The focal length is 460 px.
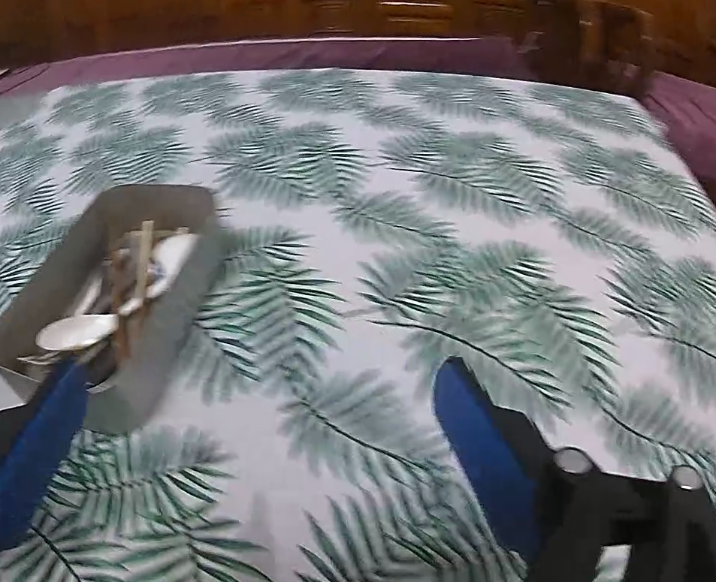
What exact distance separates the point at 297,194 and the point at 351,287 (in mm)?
138

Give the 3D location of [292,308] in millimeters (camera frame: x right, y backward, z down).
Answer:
(-49, -345, 13)

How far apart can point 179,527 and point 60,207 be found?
39.6 cm

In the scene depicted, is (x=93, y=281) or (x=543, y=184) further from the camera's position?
(x=543, y=184)

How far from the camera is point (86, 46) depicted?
1.297 m

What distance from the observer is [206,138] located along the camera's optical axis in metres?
0.536

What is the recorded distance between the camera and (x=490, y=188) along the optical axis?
0.453 meters

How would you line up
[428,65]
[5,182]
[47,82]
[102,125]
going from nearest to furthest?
[5,182]
[102,125]
[428,65]
[47,82]

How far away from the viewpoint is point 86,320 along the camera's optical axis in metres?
0.306

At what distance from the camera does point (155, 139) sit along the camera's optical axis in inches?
21.50

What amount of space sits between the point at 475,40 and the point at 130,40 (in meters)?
1.132

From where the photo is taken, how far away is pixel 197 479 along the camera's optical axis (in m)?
0.248

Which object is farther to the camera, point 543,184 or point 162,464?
point 543,184

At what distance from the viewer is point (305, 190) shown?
17.76 inches

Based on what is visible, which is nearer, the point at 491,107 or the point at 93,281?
the point at 93,281

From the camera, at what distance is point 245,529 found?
9.05 inches

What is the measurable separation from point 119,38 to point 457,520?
1680 millimetres

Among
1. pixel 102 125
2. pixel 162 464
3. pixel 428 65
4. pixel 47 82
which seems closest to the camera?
pixel 162 464

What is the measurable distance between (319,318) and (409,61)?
906 millimetres

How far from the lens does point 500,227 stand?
41.0 cm

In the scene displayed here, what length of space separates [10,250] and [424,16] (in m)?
1.195

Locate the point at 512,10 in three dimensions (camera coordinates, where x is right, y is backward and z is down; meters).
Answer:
(0.479, -1.088, -0.759)

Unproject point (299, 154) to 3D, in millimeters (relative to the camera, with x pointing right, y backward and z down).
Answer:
(-63, -499, -152)
